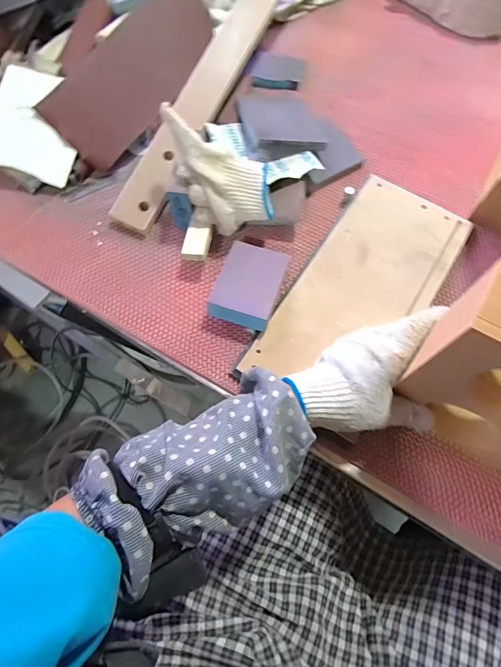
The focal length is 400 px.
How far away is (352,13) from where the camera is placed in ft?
2.141

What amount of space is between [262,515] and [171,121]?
0.440 m

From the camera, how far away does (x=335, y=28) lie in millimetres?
639

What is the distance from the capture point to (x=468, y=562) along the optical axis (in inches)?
17.82

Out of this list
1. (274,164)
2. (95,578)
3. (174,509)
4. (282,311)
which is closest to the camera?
(95,578)

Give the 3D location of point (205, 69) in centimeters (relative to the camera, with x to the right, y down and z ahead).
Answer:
(-5.9, -34.5, 52.4)

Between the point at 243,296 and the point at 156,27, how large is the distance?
381 mm

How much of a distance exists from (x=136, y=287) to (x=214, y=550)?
313mm

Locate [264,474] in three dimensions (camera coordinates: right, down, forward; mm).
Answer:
(12, 114, 323)

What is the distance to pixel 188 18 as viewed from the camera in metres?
0.541

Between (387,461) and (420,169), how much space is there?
0.403 meters

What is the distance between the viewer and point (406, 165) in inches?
22.16

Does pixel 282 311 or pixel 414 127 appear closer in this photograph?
pixel 282 311

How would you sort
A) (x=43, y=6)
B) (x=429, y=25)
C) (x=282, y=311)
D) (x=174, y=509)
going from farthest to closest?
1. (x=429, y=25)
2. (x=43, y=6)
3. (x=282, y=311)
4. (x=174, y=509)

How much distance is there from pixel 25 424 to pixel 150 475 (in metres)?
0.923

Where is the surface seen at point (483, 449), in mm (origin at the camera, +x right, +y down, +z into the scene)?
(229, 114, 394)

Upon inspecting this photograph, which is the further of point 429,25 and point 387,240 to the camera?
point 429,25

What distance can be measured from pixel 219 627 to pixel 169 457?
0.202 metres

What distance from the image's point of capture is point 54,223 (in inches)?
19.89

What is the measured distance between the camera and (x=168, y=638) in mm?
381

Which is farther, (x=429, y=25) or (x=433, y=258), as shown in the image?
(x=429, y=25)

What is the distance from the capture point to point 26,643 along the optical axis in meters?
0.202

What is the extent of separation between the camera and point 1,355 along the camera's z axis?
3.650 feet
